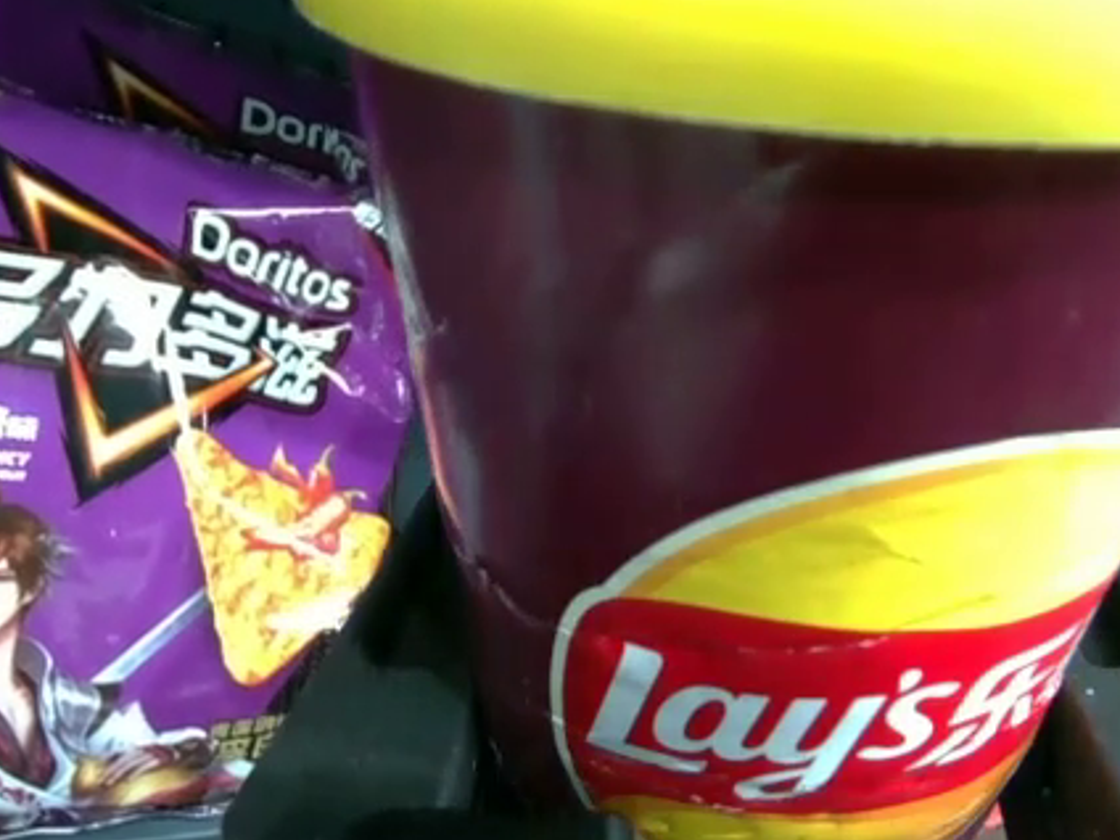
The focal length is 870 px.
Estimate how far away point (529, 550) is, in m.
0.064
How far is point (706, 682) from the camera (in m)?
0.064
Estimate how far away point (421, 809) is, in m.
0.069
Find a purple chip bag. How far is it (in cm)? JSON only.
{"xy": [125, 392], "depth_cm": 24.4}
